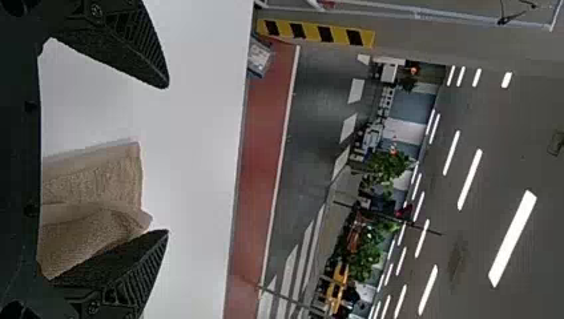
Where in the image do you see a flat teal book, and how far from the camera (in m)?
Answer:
I don't see any flat teal book in this image.
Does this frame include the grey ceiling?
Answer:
yes
